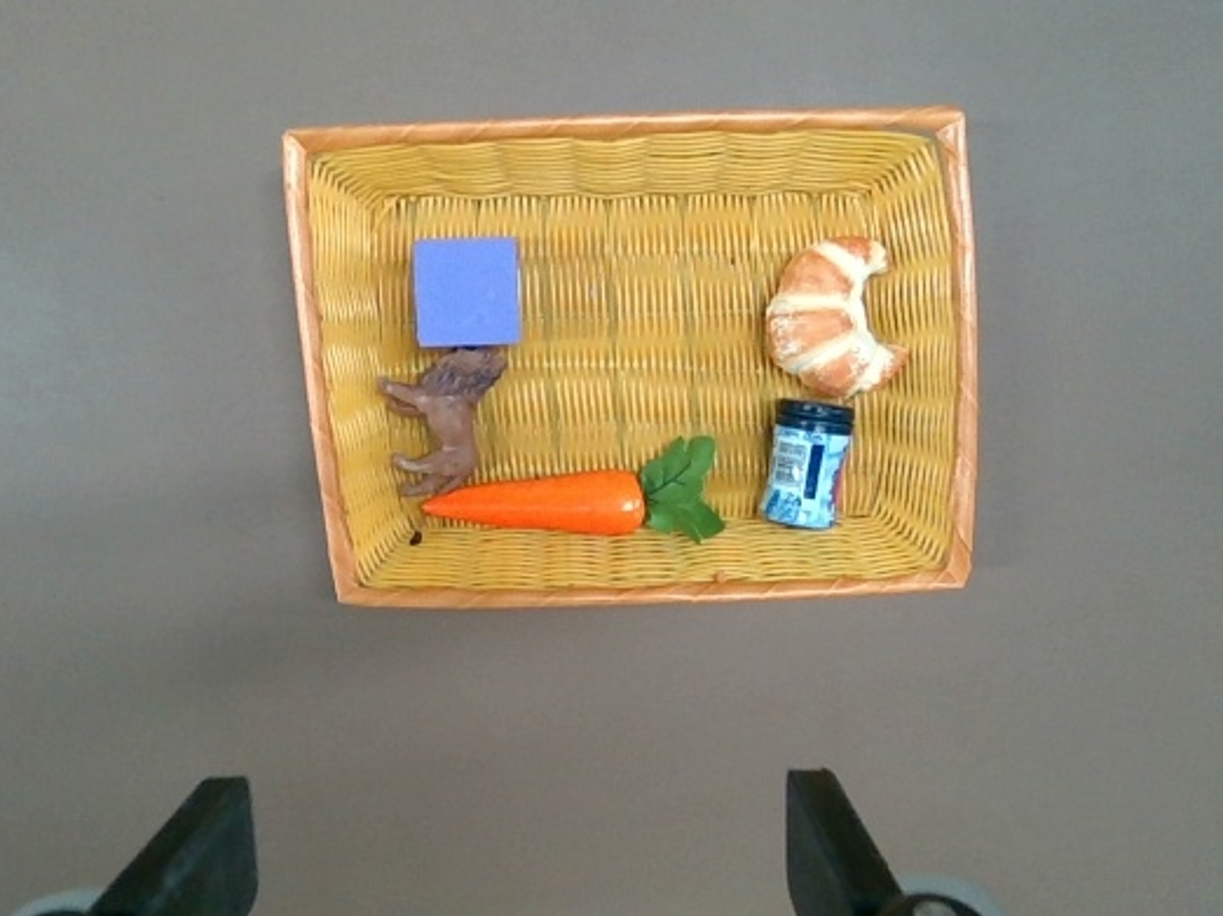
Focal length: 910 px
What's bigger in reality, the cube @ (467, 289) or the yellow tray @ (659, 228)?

the yellow tray

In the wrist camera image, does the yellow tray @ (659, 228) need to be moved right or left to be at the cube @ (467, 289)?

left

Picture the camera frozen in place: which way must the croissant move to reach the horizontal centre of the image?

left

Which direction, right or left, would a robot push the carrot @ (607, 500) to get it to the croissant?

right

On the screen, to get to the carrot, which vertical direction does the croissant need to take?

down

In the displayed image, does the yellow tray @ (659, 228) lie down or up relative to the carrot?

up

